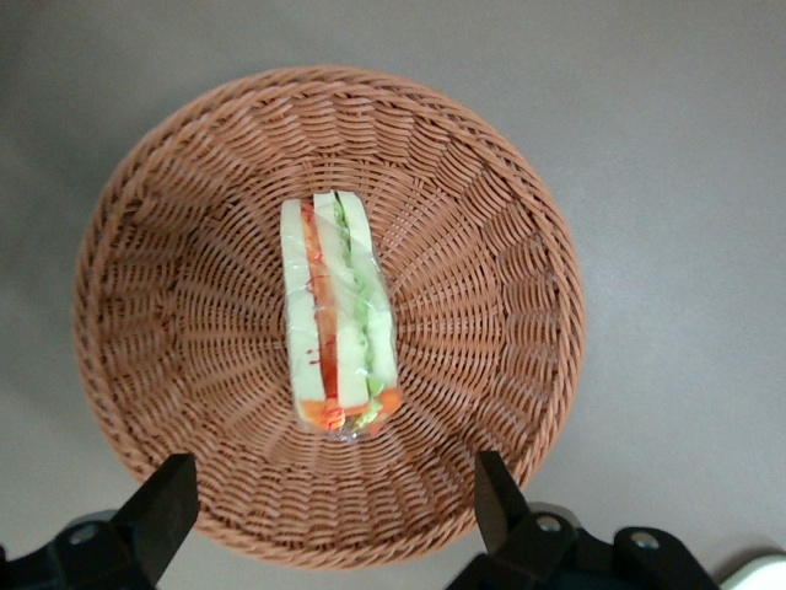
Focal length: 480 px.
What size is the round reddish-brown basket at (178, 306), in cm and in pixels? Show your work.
Actual span ≈ 28.8 cm
Edges: (74, 317), (582, 317)
Apparent span = 582 - 74 = 508 px
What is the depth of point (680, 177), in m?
0.306
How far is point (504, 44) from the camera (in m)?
0.293
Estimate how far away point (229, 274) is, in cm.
30.6
